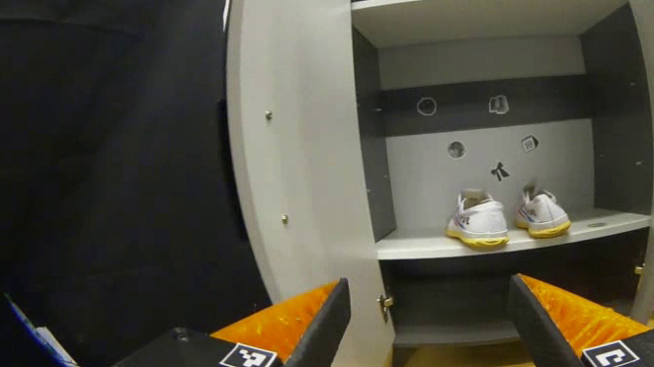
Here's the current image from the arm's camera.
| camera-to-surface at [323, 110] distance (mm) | 356 |
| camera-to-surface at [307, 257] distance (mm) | 303 |
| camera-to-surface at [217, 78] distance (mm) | 1001 |
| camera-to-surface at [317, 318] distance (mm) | 123 |
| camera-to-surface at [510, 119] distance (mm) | 576 |
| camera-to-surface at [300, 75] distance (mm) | 310 |
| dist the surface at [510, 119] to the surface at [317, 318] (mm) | 638 |
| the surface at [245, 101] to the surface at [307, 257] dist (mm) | 171 |
